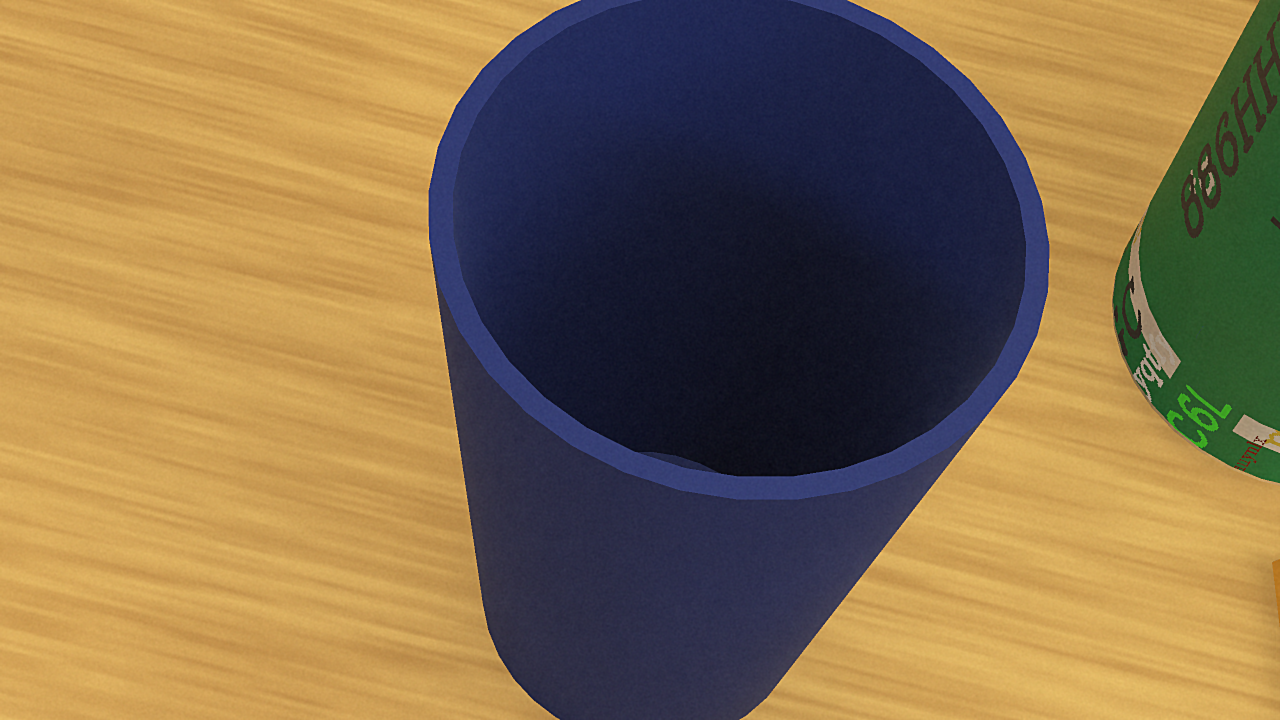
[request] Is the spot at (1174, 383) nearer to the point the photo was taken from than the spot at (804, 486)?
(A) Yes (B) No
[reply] B
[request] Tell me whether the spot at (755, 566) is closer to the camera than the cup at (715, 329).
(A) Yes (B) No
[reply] A
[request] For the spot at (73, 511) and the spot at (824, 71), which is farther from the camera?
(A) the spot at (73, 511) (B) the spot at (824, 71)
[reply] A
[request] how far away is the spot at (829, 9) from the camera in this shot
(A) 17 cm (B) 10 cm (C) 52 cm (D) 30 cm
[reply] D
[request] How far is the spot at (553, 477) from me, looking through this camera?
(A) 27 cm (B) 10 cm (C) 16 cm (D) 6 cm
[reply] A
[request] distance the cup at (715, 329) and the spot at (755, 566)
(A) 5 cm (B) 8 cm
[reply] B
